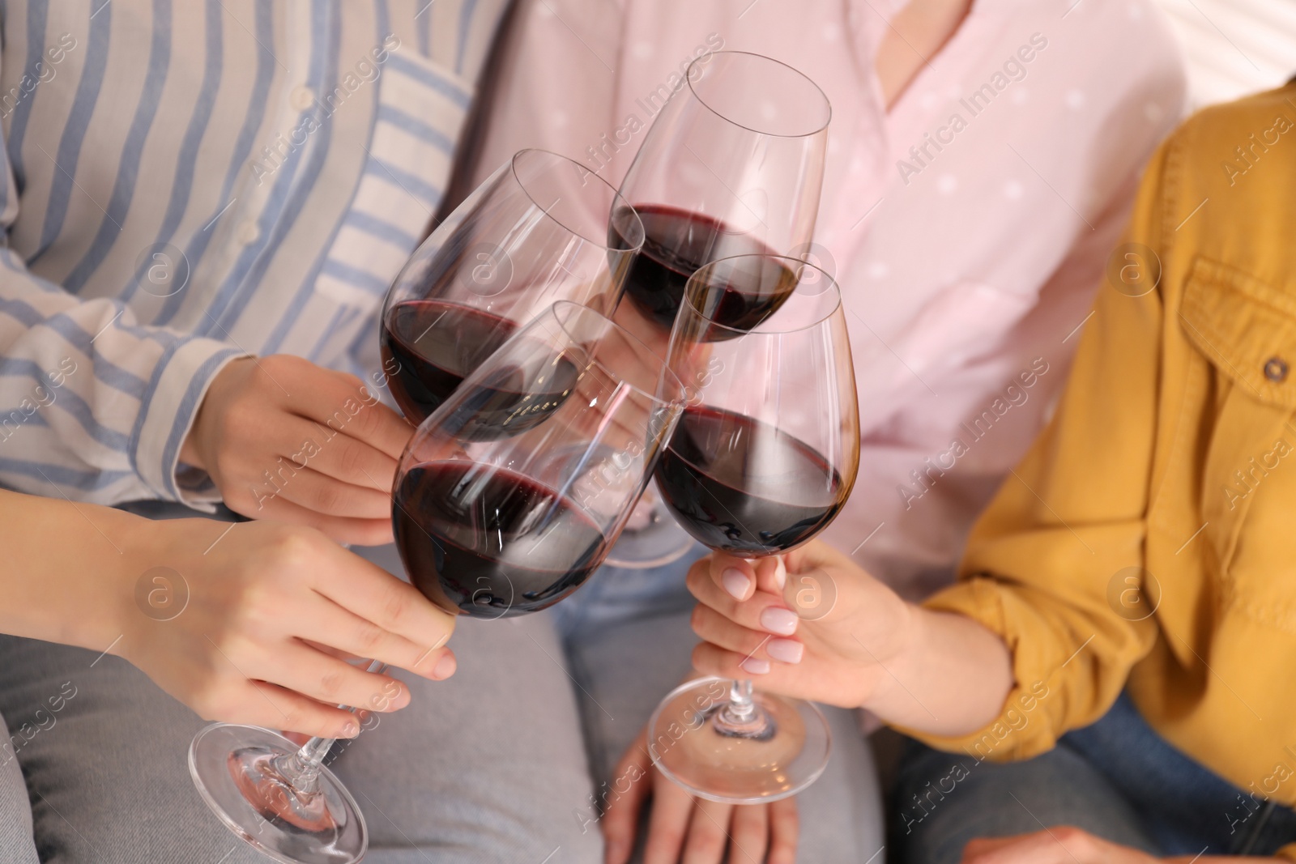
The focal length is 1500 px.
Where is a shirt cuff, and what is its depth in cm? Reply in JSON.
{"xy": [1027, 687], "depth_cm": 73.4}
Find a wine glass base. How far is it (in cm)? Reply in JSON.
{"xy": [736, 753], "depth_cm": 65.0}
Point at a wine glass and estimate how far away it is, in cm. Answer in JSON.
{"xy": [753, 496], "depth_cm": 53.4}
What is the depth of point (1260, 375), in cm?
69.3
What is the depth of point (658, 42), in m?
0.787
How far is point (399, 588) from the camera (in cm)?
50.8
